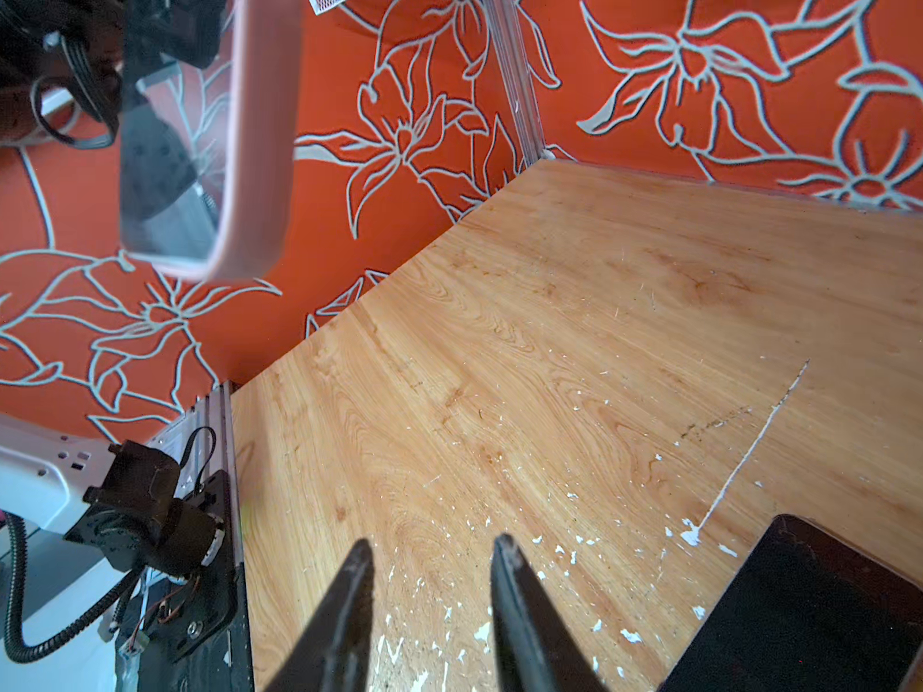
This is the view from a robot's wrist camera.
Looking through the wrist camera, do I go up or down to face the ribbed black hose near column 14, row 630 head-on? Down
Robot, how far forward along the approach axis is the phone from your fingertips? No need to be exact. 6 cm
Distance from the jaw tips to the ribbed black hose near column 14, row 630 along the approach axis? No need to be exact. 12 cm
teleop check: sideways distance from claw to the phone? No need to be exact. 22 cm right
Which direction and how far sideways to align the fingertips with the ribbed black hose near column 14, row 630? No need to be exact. 34 cm left
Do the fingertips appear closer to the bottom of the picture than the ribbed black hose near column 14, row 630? No
